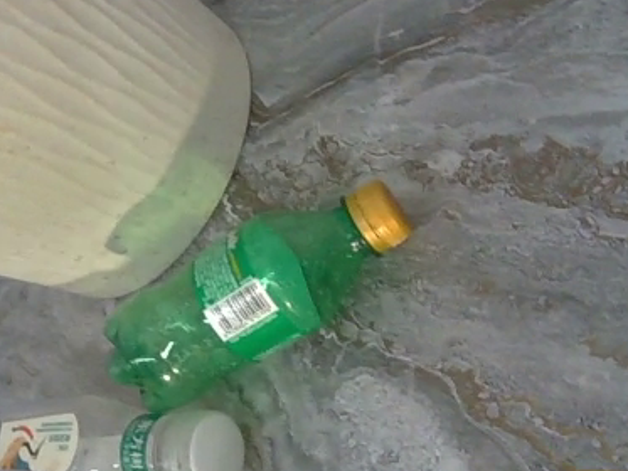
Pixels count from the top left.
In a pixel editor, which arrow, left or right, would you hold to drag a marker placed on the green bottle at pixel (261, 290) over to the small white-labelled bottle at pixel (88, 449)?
left

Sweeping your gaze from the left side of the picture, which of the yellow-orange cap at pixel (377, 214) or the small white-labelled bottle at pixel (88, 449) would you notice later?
the yellow-orange cap

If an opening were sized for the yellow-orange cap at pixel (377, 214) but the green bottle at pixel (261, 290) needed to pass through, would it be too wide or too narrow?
too narrow

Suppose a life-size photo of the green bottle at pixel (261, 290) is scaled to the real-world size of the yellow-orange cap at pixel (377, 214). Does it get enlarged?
no

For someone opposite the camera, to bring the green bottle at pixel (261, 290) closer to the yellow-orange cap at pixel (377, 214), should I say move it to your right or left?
left

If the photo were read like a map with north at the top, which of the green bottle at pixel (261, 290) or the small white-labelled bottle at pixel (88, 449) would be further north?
the green bottle

